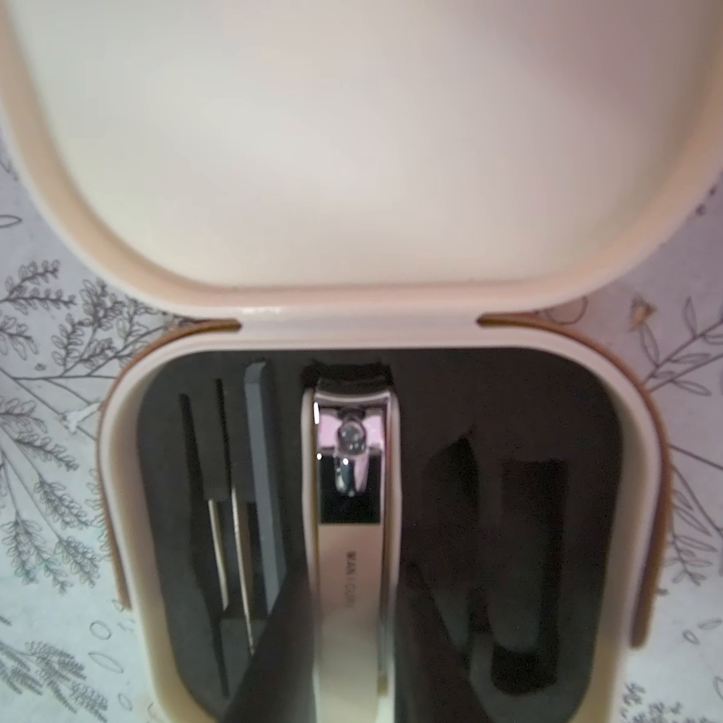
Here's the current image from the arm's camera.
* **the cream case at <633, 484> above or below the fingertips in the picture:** above
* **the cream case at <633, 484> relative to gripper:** right: 2.4 in, up: 1.0 in and forward: 0.3 in
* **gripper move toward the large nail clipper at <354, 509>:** left: 0.0 in, up: 0.9 in and forward: 0.1 in
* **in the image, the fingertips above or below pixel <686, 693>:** above
